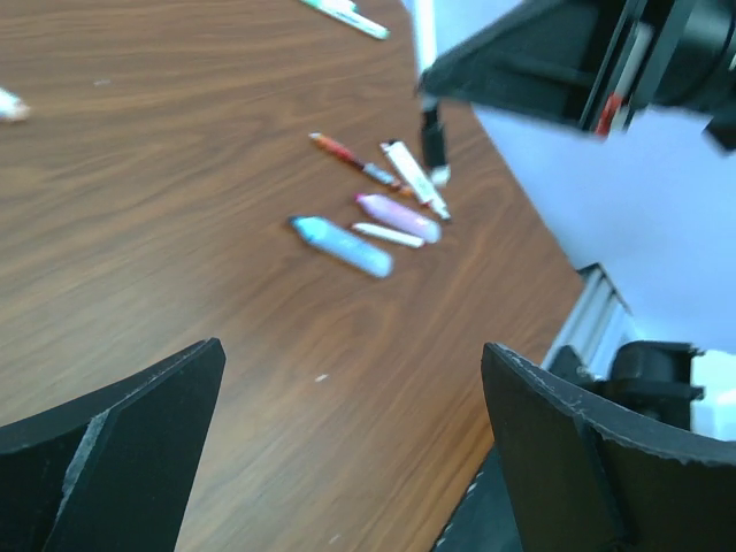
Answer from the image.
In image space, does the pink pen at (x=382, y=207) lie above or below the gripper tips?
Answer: above
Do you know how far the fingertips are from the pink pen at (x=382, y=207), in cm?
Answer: about 30.1 cm
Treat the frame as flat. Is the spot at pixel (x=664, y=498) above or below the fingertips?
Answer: below
